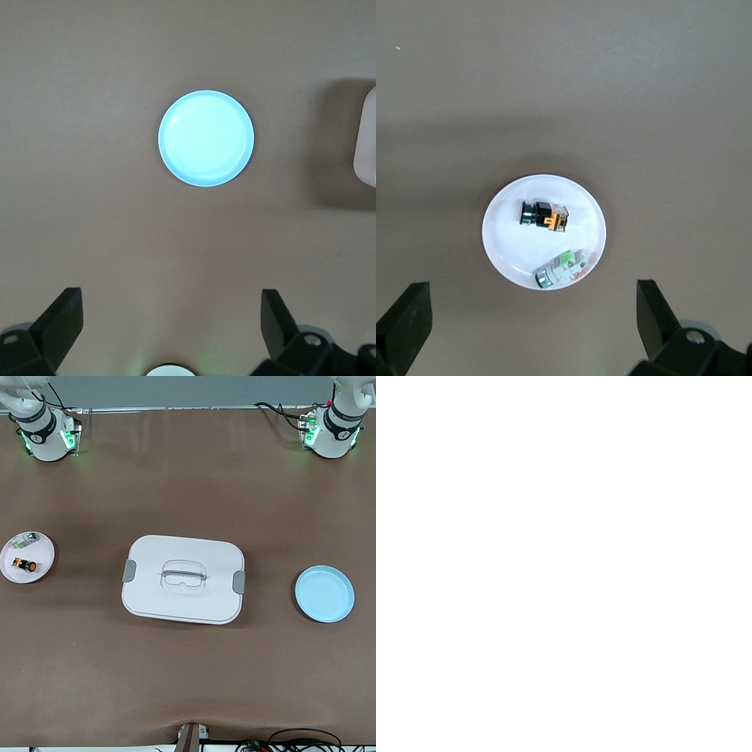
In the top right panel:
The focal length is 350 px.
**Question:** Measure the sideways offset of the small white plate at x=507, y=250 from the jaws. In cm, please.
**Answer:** 6.1 cm left, approximately.

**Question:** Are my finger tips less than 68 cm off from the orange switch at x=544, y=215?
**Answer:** yes

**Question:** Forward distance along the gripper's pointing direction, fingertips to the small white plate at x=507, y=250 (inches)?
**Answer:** The small white plate at x=507, y=250 is 14.4 in ahead.

